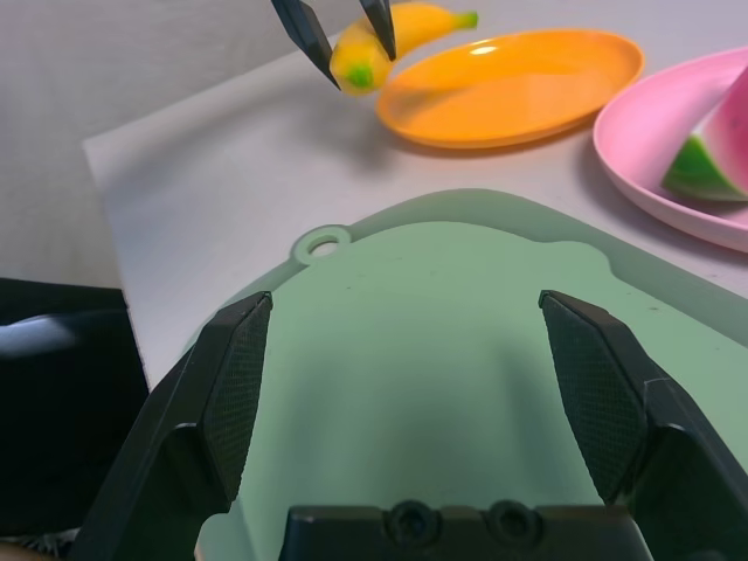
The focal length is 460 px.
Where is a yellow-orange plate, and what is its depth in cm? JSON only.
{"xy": [507, 90], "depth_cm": 37.4}
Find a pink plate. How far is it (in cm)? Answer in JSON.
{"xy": [643, 127], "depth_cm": 27.3}
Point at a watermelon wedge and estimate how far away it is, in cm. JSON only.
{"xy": [710, 166], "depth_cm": 17.9}
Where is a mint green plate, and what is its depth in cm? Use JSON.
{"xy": [409, 380], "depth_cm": 19.5}
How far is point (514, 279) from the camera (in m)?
0.220
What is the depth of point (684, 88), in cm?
28.3
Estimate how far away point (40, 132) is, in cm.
84.1
